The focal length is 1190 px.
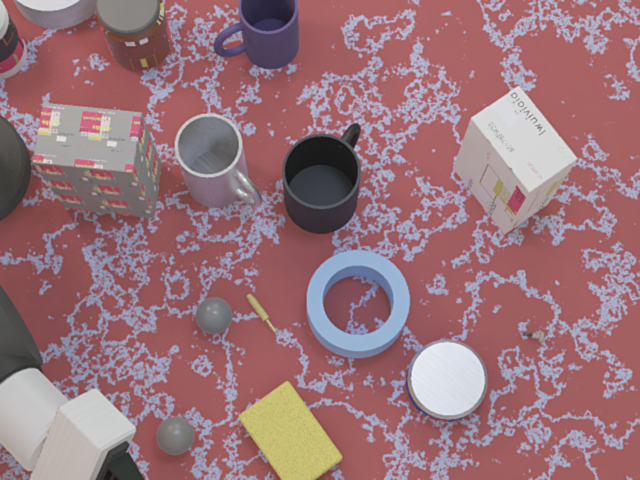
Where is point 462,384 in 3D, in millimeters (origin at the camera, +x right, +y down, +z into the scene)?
(150, 152, 1252)

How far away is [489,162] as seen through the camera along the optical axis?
1.226m

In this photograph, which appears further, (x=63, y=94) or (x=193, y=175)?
(x=63, y=94)

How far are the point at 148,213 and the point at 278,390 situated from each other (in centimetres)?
24.6

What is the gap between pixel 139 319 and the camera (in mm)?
1304

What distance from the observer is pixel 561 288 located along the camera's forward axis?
1.315 metres

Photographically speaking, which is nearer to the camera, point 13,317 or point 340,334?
point 13,317

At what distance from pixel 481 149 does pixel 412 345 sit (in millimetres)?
231

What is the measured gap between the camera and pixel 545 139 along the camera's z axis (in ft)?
3.900

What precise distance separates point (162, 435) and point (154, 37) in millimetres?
434

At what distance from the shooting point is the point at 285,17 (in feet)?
4.516

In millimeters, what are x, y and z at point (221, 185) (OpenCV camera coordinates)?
(-105, -58, 1262)

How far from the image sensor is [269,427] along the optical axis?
1.248m

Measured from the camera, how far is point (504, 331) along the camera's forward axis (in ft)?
4.272

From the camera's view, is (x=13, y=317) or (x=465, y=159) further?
(x=465, y=159)

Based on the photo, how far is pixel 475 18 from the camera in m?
1.398

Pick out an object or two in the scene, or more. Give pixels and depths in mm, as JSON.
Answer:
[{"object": "ball", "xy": [175, 435], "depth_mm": 1233}]

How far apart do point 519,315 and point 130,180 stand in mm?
448
